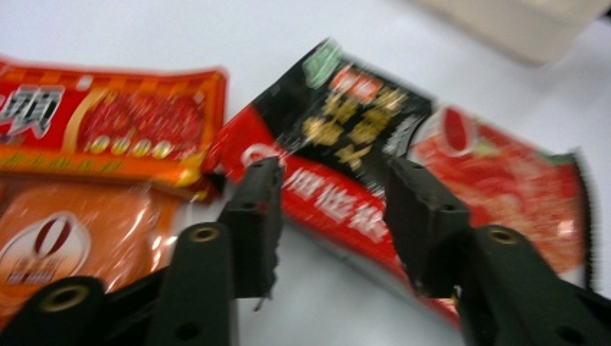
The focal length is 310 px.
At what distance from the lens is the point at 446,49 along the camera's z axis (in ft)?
1.01

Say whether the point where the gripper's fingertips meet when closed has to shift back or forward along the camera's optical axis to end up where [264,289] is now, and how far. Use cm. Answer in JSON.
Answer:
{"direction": "back", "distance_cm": 3.5}

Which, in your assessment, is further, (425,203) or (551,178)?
(551,178)

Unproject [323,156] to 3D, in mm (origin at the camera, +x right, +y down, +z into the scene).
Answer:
(11, -10, 188)

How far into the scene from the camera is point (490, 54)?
31.4cm

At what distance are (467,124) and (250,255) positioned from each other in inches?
7.08

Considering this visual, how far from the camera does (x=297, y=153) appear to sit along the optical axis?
0.625ft

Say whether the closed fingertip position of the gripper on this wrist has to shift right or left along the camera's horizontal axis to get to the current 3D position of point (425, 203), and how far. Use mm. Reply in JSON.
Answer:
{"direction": "right", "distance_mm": 20}

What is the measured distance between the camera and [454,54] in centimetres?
30.5

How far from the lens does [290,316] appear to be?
0.488ft

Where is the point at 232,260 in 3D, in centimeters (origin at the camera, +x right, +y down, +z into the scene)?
(-1.6, 1.9, 6.8)

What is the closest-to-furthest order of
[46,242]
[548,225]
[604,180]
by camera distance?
[46,242], [548,225], [604,180]

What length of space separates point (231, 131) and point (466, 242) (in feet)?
0.42

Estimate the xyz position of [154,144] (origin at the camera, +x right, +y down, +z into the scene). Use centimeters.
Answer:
(-8.8, -1.7, 18.2)

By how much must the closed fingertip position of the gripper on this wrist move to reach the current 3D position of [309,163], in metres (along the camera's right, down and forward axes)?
(-0.008, -0.013, 0.069)

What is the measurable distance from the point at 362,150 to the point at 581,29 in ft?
0.82

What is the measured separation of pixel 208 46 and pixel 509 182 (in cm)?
23.8

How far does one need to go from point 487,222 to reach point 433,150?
0.170ft

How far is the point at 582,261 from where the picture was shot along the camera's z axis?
14.9cm

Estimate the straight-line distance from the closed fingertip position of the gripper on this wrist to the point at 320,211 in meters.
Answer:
0.05

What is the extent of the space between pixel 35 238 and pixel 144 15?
0.719 ft

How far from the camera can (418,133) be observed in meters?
0.20

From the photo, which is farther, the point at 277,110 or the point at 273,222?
the point at 277,110

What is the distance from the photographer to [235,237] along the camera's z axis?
0.08m

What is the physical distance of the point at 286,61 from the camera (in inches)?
10.32

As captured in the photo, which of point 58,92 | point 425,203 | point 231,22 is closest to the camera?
point 425,203

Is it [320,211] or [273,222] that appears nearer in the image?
[273,222]
